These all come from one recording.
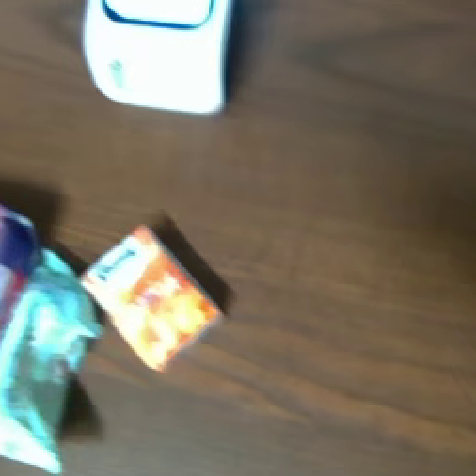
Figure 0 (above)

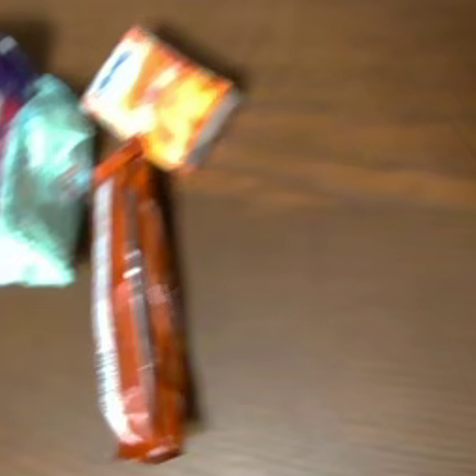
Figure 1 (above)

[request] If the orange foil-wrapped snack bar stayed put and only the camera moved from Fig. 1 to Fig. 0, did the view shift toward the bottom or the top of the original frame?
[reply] The top.
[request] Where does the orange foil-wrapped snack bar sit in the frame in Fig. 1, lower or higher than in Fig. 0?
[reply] Higher.
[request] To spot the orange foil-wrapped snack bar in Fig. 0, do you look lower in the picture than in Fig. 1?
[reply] Yes.
